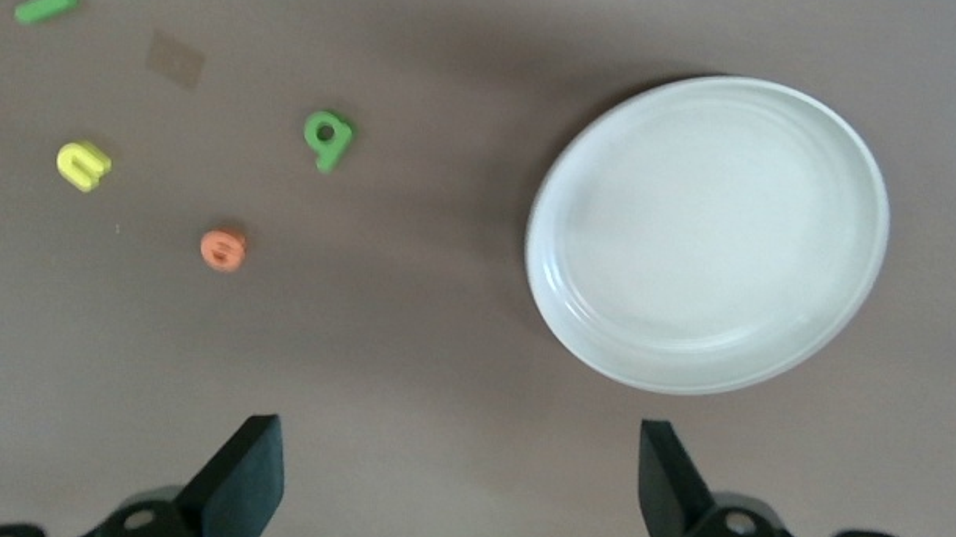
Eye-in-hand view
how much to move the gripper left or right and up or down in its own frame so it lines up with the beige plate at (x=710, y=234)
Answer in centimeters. right 13.3 and up 2.3
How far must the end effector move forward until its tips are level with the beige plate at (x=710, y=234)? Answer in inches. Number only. 7.8
